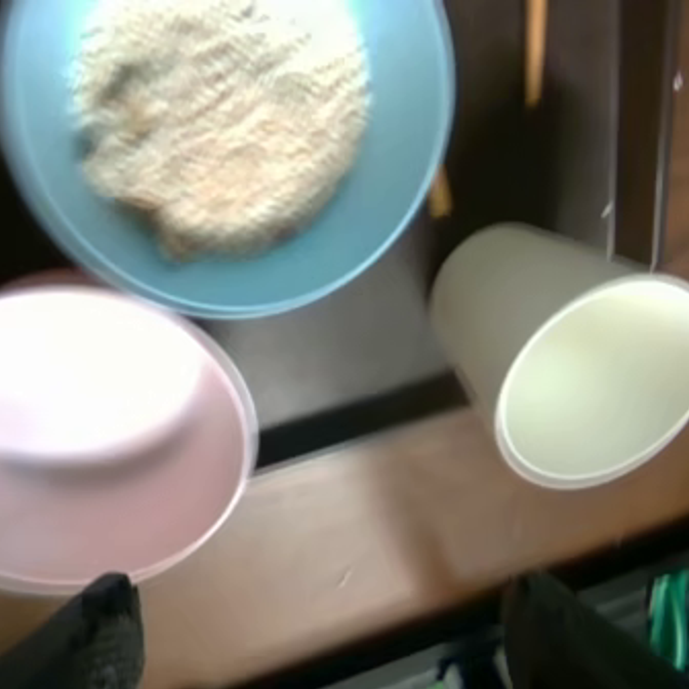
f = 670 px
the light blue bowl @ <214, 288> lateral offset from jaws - Left: 3.1 cm
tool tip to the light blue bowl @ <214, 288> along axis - 12.9 cm
